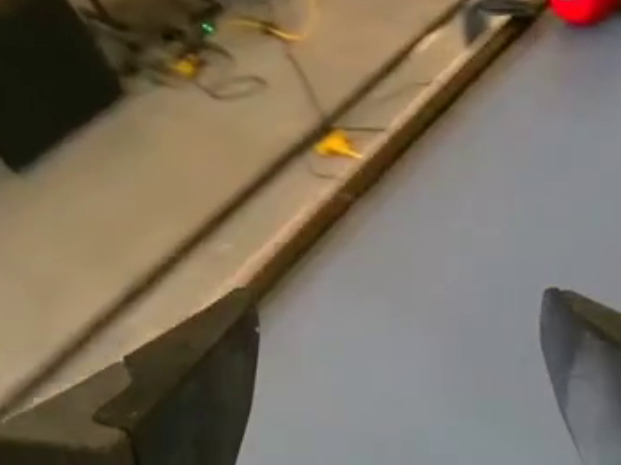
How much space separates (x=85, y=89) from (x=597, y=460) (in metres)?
2.913

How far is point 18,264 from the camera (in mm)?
2242

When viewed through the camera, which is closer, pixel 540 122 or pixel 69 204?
pixel 540 122

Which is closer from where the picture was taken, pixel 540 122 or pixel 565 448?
pixel 565 448

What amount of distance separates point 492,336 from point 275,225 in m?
1.542

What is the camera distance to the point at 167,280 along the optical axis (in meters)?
1.923

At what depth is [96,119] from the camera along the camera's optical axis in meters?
2.804

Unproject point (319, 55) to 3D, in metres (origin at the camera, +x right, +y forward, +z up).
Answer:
(0.044, 2.570, 0.801)

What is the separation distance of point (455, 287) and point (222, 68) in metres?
2.546

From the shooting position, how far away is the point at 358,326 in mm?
434

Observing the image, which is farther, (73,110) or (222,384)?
(73,110)

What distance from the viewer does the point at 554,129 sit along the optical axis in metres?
0.506

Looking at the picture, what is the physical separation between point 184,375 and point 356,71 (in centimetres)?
242.3

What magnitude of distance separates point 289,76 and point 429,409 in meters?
2.310

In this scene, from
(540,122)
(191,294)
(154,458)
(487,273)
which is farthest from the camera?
(191,294)

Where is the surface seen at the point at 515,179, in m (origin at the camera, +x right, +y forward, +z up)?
(0.177, 0.481, 0.046)

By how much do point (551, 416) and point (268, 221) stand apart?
1625mm

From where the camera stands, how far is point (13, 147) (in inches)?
102.47

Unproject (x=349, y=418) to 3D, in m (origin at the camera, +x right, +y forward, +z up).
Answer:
(0.027, 0.389, -0.125)

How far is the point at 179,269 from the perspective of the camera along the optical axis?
76.09 inches

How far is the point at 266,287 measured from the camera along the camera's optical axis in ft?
1.599

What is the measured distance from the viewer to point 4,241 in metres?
2.381

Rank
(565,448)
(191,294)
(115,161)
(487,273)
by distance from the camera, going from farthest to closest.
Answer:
(115,161) > (191,294) > (487,273) > (565,448)
